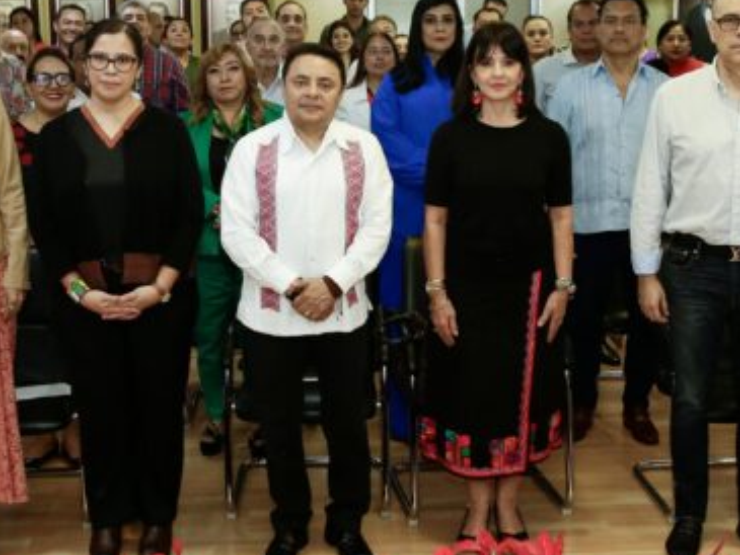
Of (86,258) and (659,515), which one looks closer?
(86,258)

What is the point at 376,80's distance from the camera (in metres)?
5.97

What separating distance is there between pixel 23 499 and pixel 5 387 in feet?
1.19

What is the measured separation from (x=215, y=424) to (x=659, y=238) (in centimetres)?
212

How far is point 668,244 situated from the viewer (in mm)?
3825

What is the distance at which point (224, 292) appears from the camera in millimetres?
4703

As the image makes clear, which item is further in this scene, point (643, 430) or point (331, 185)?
point (643, 430)

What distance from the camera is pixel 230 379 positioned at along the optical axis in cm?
416

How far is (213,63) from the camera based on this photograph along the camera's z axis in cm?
476

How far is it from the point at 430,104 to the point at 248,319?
140cm

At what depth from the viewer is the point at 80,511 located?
450 centimetres

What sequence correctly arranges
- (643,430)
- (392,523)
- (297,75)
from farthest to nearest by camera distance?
(643,430), (392,523), (297,75)

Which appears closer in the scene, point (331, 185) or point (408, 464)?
point (331, 185)

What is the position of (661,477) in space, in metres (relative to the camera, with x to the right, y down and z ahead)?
(1.09, 0.75, 4.75)

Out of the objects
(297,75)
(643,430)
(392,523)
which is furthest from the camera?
(643,430)

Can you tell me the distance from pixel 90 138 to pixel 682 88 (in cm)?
174

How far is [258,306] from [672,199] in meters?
1.28

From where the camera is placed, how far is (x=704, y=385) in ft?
12.6

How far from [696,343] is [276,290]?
1.27 metres

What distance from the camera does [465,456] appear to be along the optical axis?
12.8 feet

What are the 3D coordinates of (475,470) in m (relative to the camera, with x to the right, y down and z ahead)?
(0.32, 0.59, 3.90)

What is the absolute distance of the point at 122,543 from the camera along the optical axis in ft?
13.5

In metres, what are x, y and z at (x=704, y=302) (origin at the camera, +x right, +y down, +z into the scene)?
(1.00, 0.08, 3.77)
